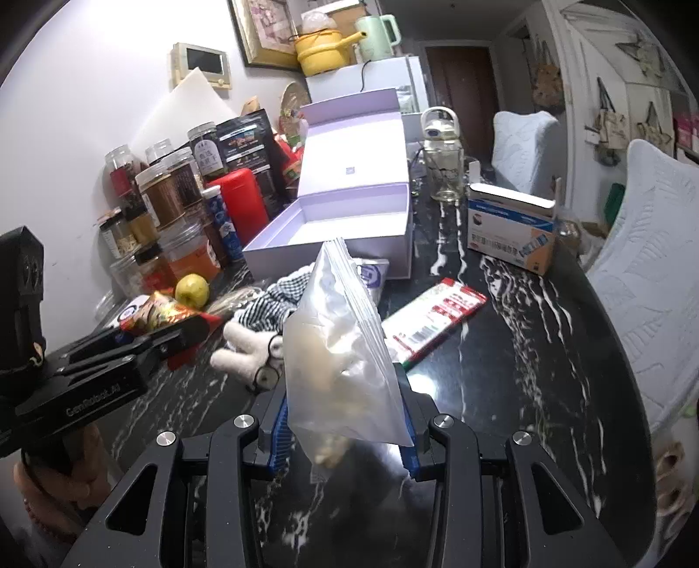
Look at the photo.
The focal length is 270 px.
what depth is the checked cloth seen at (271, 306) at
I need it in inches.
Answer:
9.1 inches
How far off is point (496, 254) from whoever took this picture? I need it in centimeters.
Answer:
30.8 centimeters
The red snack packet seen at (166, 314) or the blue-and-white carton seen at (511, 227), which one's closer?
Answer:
The red snack packet
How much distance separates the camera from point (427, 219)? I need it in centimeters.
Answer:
44.6 centimeters
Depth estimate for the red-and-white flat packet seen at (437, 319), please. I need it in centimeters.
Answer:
24.1 centimeters
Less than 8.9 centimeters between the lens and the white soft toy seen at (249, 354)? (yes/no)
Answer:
No
